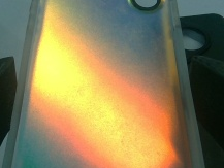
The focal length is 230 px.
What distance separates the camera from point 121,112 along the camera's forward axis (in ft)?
0.28

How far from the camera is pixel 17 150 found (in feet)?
0.25

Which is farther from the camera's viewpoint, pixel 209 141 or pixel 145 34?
pixel 209 141

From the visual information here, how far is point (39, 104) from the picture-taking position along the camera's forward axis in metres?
0.08

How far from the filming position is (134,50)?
0.10 meters

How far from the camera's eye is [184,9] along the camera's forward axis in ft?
0.86

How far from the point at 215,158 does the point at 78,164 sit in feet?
0.42

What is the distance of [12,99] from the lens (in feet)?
0.27

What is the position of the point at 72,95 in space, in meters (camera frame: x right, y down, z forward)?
(-0.015, 0.004, 0.086)

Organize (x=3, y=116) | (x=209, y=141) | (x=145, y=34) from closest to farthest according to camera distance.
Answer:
(x=3, y=116), (x=145, y=34), (x=209, y=141)

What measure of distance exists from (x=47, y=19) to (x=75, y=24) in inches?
0.51

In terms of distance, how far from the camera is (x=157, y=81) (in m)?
0.09

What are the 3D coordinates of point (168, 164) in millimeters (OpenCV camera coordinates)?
(19, 27, 80)

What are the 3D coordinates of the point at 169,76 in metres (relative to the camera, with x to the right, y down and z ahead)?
(0.023, -0.003, 0.092)

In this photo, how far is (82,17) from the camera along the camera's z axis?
0.10 m

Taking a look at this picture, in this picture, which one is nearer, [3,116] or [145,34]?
[3,116]

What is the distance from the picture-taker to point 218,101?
0.09 meters

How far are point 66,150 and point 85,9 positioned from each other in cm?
6.3

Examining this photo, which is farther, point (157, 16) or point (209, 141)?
point (209, 141)

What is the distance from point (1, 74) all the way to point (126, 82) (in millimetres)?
47

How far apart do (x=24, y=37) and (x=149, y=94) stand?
212 millimetres

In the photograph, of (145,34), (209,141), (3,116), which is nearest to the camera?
(3,116)
